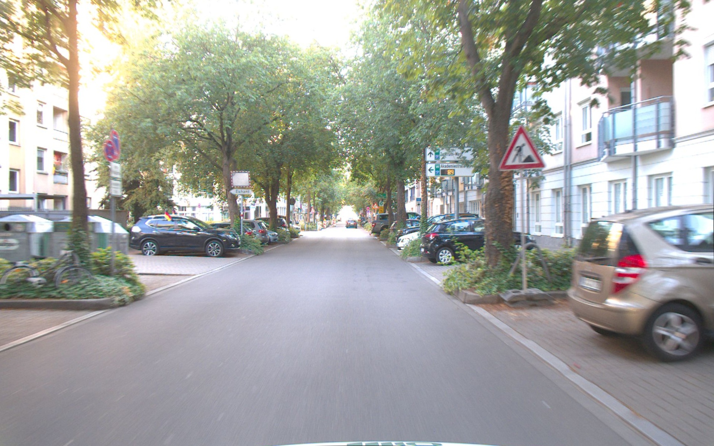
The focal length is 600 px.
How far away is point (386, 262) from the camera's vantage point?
22006 mm

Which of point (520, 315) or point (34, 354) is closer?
point (34, 354)

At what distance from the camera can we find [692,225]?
6493 mm

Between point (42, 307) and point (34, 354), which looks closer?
point (34, 354)

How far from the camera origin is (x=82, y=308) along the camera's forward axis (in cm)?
1072

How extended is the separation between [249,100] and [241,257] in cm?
641

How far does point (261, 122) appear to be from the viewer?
28139mm

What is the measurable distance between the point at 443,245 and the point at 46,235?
12047mm

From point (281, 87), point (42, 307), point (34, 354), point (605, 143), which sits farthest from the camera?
point (281, 87)

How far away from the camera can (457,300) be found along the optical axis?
37.7ft

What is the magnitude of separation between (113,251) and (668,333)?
10.6 metres

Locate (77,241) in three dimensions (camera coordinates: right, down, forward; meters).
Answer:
(-5.62, 0.41, 11.83)

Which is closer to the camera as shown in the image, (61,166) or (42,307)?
(42,307)

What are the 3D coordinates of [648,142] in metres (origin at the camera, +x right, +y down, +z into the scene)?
(8.10, -2.08, 17.05)

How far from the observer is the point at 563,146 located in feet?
81.8

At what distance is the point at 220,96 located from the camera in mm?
24468

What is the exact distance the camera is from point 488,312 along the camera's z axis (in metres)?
9.99

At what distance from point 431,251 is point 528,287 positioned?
387 inches

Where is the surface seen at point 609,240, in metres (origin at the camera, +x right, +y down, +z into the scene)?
(3.10, 0.25, 7.54)

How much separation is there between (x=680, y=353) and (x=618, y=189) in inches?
612

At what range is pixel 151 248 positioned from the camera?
25386mm

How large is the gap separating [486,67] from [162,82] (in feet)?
50.0

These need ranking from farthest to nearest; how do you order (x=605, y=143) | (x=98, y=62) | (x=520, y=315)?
1. (x=605, y=143)
2. (x=98, y=62)
3. (x=520, y=315)
